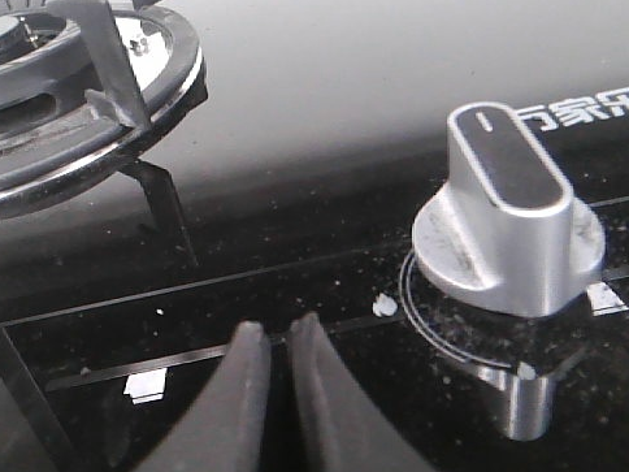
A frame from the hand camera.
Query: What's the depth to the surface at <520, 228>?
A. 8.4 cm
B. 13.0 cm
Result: B. 13.0 cm
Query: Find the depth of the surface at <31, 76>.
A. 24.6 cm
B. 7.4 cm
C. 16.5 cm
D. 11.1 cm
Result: A. 24.6 cm
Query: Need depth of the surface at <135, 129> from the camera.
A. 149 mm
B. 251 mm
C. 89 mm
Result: B. 251 mm
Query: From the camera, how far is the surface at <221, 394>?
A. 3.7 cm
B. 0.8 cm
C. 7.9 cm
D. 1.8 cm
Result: C. 7.9 cm
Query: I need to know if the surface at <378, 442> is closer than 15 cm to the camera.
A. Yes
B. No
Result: A. Yes
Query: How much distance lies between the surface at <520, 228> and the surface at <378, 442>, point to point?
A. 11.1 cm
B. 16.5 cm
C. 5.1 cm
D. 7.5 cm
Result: D. 7.5 cm
